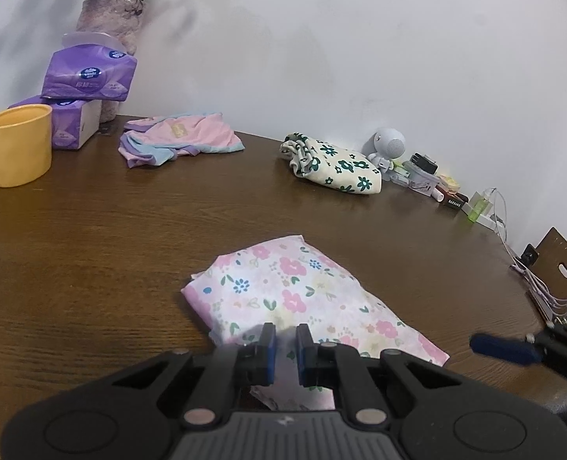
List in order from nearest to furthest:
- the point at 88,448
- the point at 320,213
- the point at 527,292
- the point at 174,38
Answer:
the point at 88,448
the point at 320,213
the point at 174,38
the point at 527,292

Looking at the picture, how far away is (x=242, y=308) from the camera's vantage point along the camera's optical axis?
163mm

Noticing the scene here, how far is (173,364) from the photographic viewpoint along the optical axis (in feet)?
0.262

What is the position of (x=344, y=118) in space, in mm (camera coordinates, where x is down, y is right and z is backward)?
(-282, 149, -682)

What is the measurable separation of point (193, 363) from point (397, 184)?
2.443ft

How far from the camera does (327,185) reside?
488 millimetres

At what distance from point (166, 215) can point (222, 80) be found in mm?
413

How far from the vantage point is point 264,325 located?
149 mm

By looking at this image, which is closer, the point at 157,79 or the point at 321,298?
the point at 321,298

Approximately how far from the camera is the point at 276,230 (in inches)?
12.93

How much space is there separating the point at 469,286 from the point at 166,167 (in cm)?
50.1

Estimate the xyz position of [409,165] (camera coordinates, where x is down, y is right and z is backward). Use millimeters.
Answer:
(-193, 361, -771)

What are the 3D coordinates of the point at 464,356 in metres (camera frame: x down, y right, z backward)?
(0.136, 0.205, -0.258)

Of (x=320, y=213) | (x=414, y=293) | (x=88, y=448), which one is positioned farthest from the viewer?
(x=320, y=213)

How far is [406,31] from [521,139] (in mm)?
720

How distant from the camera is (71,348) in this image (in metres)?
0.136

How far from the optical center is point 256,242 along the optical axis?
0.298m

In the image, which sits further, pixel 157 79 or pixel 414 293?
pixel 157 79

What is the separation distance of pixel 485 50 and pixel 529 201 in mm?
924

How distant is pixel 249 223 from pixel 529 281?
0.782 meters

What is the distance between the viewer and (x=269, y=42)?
0.531 meters

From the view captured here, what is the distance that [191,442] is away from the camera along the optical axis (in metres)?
0.045

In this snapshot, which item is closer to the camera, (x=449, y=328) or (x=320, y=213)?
(x=449, y=328)
